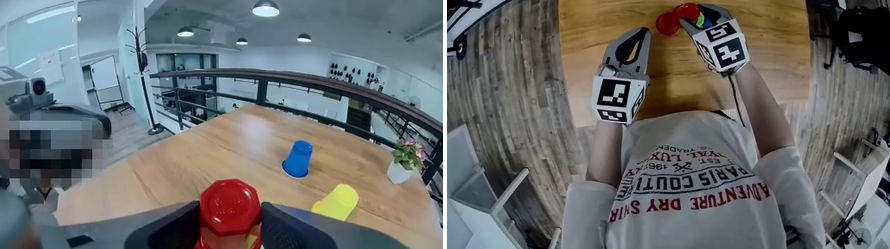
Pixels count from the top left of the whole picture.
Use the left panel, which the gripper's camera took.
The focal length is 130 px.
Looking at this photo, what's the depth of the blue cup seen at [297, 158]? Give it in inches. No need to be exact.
11 inches
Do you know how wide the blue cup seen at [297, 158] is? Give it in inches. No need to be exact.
2 inches
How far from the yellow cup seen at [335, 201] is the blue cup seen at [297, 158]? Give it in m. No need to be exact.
0.13 meters
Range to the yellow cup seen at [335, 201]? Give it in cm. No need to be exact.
17 centimeters
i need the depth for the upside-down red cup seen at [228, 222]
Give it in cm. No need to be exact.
8 centimeters
